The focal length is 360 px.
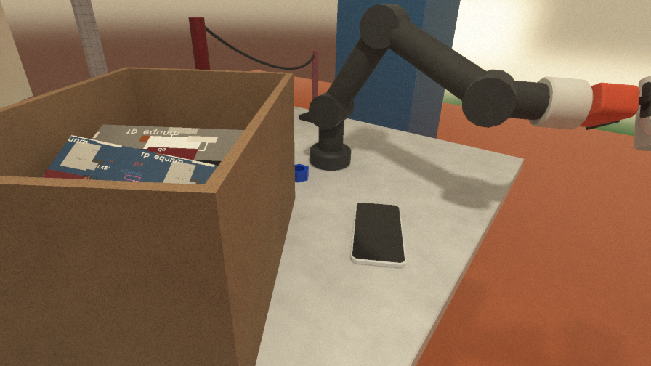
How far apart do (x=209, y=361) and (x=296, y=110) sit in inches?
36.76

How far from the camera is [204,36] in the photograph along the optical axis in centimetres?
69.1

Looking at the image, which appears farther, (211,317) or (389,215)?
(389,215)

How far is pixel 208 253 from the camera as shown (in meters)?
0.238

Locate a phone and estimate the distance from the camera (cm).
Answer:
(378, 235), 54.5 cm

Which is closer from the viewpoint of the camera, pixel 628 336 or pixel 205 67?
pixel 205 67

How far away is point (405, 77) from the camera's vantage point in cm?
166.4

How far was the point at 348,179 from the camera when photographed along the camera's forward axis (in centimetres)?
72.9

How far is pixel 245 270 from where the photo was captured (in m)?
0.300

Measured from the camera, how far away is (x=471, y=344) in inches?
57.29

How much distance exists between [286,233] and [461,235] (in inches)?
10.68

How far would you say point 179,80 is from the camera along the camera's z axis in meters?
0.557

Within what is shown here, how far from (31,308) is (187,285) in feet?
0.413

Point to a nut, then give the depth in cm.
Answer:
(301,173), 70.3 cm

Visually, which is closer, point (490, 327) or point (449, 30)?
point (490, 327)

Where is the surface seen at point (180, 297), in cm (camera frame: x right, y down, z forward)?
(-10.3, 8.1, 25.7)

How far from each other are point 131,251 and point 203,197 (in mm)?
69

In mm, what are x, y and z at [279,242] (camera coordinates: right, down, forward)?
(-61, 79, 484)

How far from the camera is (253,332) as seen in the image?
342 mm
